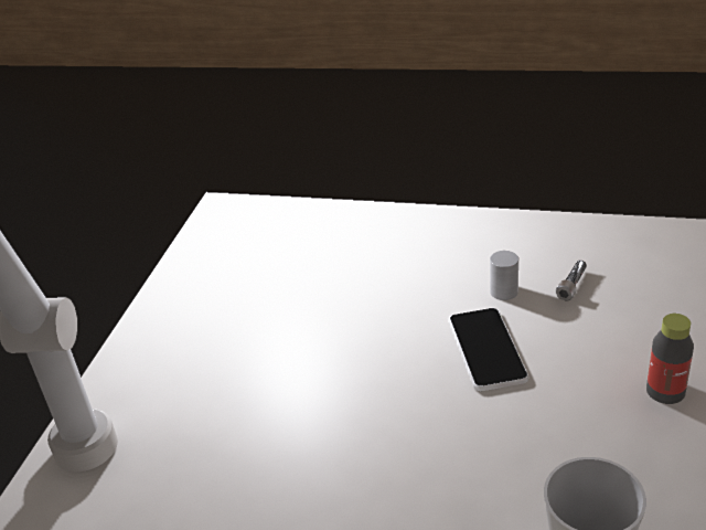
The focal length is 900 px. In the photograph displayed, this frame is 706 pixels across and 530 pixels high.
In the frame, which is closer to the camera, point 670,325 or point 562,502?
point 562,502

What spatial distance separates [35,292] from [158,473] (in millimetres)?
257

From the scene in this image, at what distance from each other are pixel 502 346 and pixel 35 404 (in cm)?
152.3

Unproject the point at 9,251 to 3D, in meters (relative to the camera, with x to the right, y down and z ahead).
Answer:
(-0.316, -0.013, 0.838)

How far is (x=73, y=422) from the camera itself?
99.5 centimetres

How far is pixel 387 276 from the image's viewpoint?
4.152 feet

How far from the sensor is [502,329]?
1.139 metres

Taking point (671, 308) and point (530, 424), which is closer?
point (530, 424)

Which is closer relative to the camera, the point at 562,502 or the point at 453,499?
the point at 562,502

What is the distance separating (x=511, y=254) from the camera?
118.7 cm

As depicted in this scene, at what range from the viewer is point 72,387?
3.193ft

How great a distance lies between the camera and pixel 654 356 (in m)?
0.998

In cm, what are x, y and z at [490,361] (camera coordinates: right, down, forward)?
(16.8, 11.8, 109.4)

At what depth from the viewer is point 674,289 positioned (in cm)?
118.4

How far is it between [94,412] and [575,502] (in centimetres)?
55.0

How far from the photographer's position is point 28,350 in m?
0.929

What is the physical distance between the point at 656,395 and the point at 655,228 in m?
0.360
